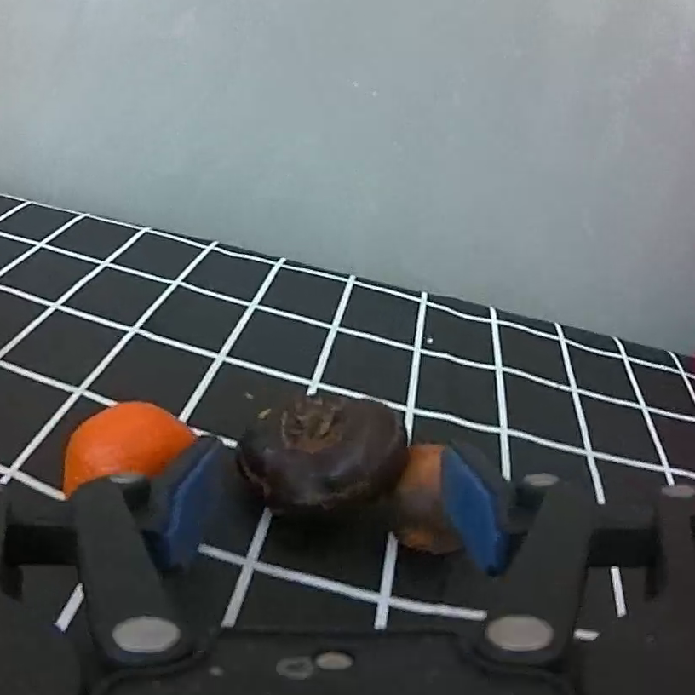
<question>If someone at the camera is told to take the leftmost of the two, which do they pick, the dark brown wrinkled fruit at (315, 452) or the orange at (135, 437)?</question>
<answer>The orange</answer>
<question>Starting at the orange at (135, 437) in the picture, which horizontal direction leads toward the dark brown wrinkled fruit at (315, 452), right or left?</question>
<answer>Right</answer>
